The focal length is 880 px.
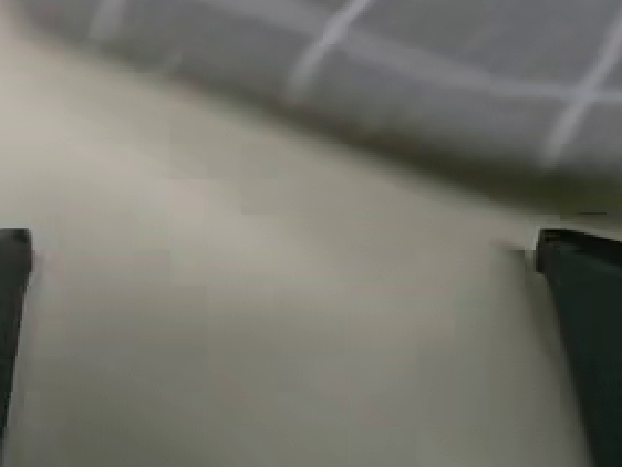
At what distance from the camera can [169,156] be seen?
4.44 inches

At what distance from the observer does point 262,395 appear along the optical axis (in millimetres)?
95

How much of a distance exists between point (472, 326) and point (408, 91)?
31mm

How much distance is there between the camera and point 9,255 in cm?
9.4

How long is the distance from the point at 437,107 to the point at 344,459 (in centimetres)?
4.6

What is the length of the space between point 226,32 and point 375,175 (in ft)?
0.095

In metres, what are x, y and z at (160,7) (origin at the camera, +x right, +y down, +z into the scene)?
(-0.022, -0.032, 0.121)

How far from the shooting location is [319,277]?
0.105 m

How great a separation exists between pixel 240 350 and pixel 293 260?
0.045ft

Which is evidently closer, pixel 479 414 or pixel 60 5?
pixel 479 414

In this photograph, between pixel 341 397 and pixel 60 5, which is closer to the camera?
pixel 341 397

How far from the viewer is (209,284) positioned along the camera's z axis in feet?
0.337

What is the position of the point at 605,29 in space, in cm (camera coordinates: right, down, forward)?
(3.9, -2.7, 11.9)

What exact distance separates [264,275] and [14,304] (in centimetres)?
2.9

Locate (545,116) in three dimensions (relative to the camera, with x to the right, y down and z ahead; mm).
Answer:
(28, -14, 109)

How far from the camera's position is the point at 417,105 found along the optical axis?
0.112 meters

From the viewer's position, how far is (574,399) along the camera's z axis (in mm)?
101

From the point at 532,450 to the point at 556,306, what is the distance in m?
0.016

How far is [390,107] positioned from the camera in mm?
113

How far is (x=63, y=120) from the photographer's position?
11.6 cm
